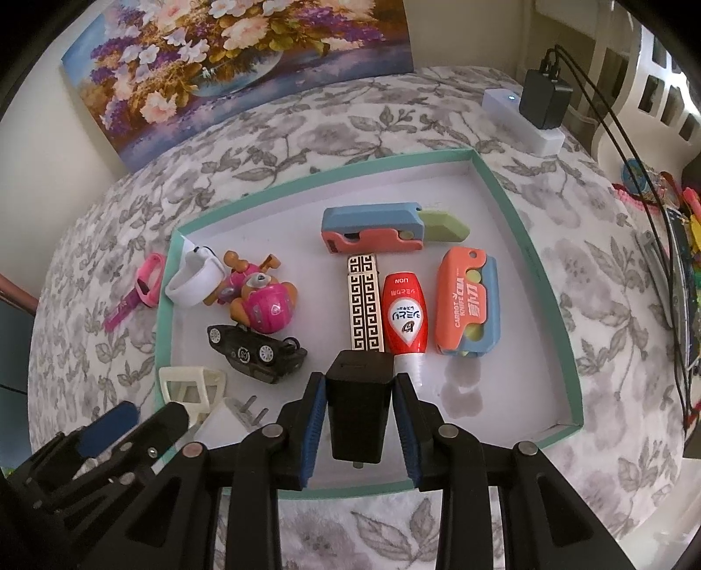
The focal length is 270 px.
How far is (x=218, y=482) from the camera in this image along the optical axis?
6.3 cm

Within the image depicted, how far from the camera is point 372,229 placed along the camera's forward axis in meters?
0.173

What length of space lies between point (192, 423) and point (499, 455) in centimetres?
18.9

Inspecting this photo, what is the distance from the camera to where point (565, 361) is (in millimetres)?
134

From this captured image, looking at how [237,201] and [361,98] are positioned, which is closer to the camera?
[237,201]

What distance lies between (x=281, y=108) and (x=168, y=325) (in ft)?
1.142

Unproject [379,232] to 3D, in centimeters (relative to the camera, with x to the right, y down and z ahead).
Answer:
(1.6, -5.1, 17.5)

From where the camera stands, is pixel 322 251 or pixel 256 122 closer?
pixel 322 251

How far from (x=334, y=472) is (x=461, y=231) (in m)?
0.188

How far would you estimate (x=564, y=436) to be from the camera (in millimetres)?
113

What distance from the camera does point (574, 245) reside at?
7.02 inches

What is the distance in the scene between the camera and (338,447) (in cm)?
12.2

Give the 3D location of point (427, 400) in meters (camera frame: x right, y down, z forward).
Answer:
(0.046, 0.058, 0.161)

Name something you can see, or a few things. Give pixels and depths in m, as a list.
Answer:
- black charger [359,408]: 0.110 m

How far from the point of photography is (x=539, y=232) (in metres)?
0.188

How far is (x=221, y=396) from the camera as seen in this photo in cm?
17.5

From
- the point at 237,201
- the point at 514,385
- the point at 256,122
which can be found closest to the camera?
the point at 514,385

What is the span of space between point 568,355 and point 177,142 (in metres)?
0.636
